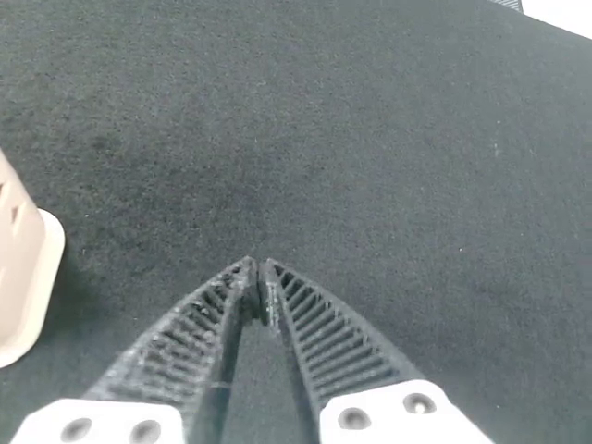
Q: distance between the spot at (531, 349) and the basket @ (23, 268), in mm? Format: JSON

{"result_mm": 248}

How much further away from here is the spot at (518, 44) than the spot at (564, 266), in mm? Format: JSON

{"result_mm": 84}

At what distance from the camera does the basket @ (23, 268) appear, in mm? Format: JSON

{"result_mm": 166}

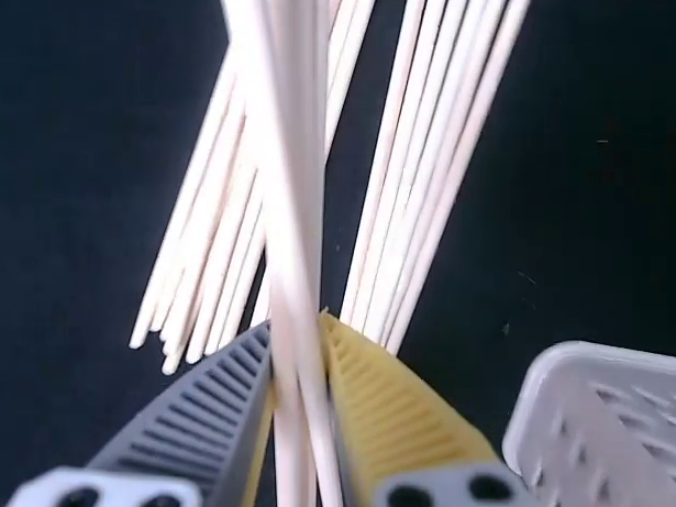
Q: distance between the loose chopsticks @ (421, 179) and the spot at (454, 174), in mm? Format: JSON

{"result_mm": 12}

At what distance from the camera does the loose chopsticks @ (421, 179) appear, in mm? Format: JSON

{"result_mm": 185}

